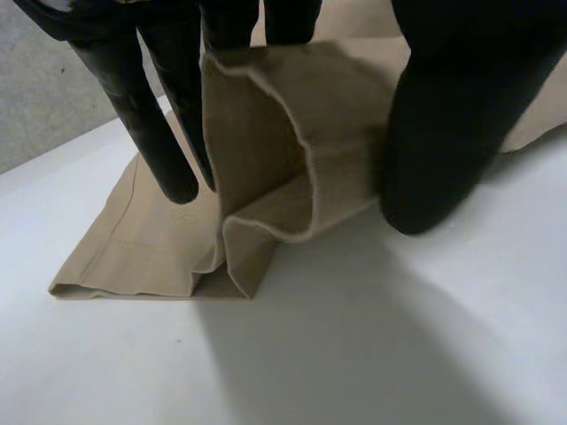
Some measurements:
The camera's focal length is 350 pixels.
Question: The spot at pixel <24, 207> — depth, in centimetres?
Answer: Roughly 46.2 cm

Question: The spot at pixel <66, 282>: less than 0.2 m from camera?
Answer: No

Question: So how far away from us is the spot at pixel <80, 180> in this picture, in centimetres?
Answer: Roughly 48.3 cm

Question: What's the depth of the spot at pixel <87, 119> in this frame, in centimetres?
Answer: Roughly 59.7 cm

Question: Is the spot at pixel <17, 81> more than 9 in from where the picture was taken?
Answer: Yes

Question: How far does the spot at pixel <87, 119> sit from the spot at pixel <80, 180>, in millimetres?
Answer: Roughly 173 mm

